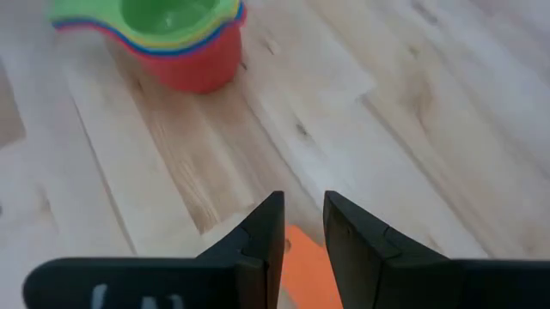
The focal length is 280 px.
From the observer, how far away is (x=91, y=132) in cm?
22.2

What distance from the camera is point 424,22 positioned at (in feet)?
0.795

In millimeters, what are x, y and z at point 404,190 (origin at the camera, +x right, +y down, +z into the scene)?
(88, 23, 196)

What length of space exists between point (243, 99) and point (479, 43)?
20.4 centimetres

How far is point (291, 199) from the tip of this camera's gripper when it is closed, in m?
0.089

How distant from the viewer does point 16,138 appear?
224 mm

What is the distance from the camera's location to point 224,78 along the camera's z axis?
0.219 metres

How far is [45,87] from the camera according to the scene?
23.8cm

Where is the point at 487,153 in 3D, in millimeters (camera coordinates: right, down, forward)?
(153, -3, 201)

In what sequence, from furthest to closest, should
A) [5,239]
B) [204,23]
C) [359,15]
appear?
1. [359,15]
2. [5,239]
3. [204,23]

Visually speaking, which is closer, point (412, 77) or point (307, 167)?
point (307, 167)

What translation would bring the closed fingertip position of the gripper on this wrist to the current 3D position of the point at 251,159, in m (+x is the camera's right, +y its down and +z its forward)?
(-0.031, -0.017, 0.099)

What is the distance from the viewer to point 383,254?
60mm

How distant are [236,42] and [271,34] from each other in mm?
56

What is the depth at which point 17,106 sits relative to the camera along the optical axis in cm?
23.4

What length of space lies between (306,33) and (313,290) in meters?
0.205

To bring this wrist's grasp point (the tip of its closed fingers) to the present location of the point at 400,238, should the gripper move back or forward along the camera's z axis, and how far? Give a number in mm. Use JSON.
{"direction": "back", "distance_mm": 41}

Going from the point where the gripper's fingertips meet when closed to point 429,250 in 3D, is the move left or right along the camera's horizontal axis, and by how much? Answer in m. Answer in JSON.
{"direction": "right", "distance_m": 0.023}

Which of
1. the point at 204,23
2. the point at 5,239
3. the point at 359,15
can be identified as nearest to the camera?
the point at 204,23

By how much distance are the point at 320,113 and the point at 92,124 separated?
18.5 cm

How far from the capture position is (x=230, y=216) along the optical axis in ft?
0.641

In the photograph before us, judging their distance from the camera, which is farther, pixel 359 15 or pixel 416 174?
pixel 359 15

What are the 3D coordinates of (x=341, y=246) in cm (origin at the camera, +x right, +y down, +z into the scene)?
(1.9, 2.7, 8.3)

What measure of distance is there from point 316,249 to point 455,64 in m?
0.189

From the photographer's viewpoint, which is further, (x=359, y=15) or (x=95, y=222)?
(x=359, y=15)

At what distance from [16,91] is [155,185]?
6.34 inches

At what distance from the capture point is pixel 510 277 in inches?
1.32
